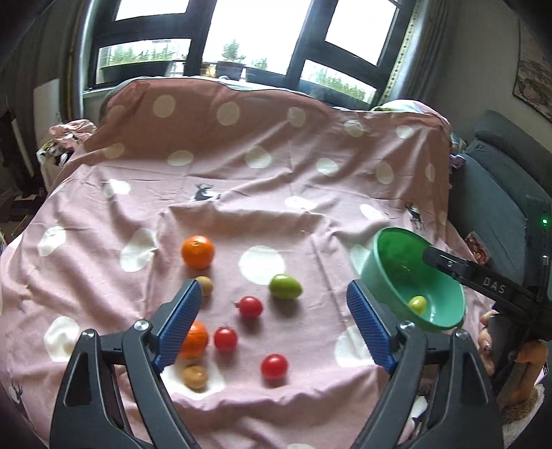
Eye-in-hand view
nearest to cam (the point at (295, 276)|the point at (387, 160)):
The point at (295, 276)
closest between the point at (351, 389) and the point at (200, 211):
The point at (351, 389)
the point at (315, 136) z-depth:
0.59m
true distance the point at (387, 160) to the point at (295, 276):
0.52m
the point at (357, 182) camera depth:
0.58m
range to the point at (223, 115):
0.51m
